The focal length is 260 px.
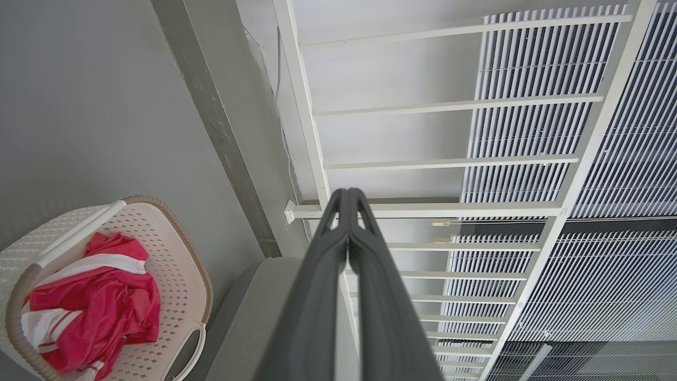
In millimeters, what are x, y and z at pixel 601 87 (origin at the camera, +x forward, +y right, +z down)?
(647, 702, -253)

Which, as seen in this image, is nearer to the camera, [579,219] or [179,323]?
[179,323]

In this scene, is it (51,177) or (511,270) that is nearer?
(51,177)

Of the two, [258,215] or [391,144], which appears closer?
[258,215]

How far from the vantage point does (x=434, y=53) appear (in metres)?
0.86

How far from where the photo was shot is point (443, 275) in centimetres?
114.9

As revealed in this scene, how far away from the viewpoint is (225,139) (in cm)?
70.5

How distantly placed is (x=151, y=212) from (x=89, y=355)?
0.703 ft

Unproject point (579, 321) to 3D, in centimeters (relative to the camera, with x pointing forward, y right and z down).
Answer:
(133.1, 132.6, 76.2)

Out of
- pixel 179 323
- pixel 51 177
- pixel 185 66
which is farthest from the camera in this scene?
pixel 185 66

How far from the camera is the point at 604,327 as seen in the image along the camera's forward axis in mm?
1340

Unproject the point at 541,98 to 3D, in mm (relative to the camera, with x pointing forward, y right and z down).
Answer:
(668, 544, -224)

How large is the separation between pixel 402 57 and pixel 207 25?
607 millimetres

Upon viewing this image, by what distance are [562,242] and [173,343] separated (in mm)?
1384

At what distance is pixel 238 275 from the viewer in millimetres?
814

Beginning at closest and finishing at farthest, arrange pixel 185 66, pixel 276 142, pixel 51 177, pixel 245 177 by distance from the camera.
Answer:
pixel 51 177, pixel 185 66, pixel 245 177, pixel 276 142

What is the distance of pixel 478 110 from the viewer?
0.77 m

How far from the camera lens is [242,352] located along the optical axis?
537 mm

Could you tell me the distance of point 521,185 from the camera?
2.940 feet

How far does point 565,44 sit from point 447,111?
38.2cm

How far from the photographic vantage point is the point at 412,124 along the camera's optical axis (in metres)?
1.02

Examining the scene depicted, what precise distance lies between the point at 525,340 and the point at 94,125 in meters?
2.15

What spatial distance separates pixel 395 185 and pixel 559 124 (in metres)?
0.62
